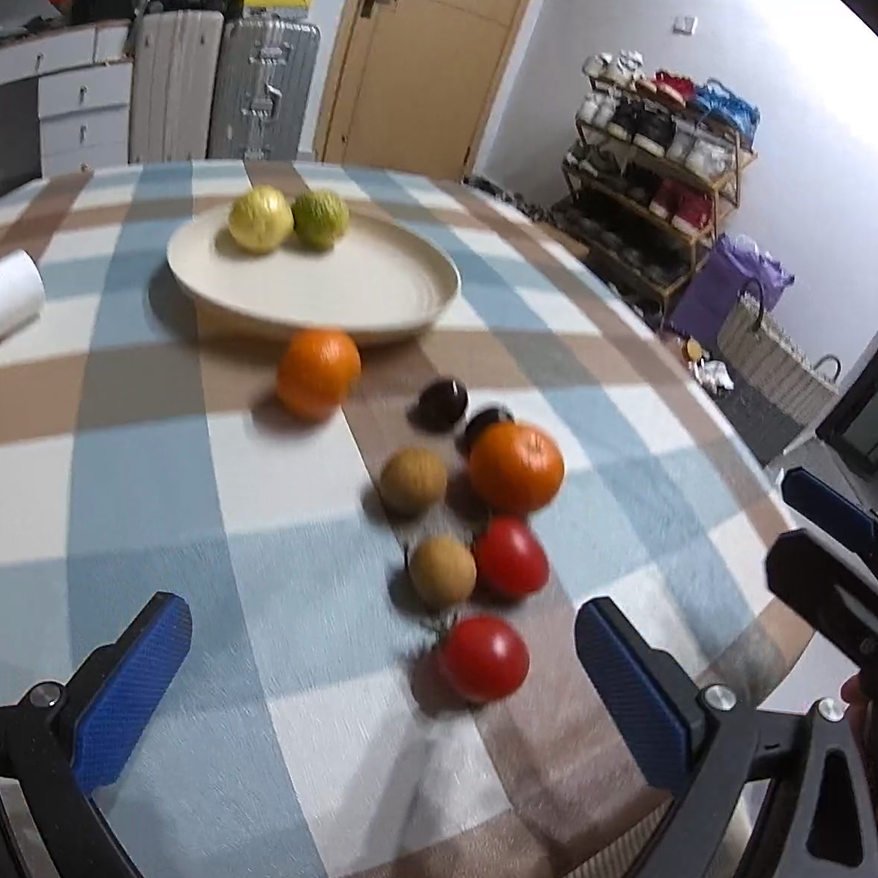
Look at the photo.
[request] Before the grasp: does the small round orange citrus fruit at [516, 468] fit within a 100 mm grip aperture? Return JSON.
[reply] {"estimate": true}
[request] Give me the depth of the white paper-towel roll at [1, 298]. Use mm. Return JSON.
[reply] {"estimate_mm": 184}
